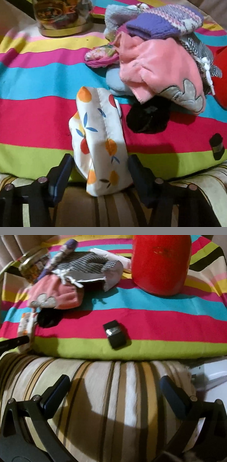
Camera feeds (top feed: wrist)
The breadth of the fruit-print pouch seen at x=100, y=137 is about 2 in.
Of the striped desk seen at x=18, y=113 and the fruit-print pouch seen at x=100, y=137, the one farther from the camera is the striped desk.
